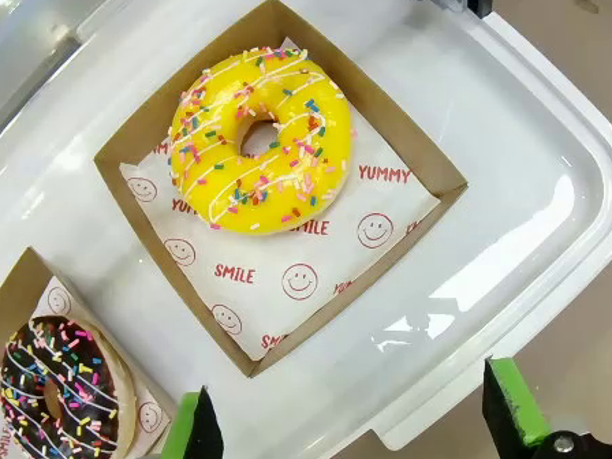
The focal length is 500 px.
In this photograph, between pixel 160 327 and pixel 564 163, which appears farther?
pixel 160 327

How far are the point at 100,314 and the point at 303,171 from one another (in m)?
0.148

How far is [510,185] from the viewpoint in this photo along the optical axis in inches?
8.97

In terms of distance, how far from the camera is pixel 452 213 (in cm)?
23.3

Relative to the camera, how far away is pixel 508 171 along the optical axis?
0.229m

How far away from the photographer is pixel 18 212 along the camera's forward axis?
11.50 inches

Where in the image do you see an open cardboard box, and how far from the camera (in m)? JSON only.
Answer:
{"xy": [369, 97], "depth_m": 0.230}

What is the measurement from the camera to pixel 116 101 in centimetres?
28.8

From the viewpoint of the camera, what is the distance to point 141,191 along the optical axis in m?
0.259

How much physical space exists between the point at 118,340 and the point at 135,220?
74 millimetres

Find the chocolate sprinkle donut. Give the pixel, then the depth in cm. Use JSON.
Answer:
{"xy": [67, 398], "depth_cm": 21.9}

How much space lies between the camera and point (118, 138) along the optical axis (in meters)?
0.248

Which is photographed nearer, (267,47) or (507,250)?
(507,250)

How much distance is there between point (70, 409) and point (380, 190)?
19.2cm

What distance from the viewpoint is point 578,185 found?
0.704ft

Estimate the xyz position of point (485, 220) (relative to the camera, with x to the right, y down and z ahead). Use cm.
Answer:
(8.7, -0.4, 22.9)

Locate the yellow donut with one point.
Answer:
[260, 140]

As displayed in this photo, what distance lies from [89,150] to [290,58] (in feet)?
0.471

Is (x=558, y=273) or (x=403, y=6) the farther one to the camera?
(x=403, y=6)

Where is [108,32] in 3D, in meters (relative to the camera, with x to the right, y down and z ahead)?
(-0.129, -0.128, 0.287)
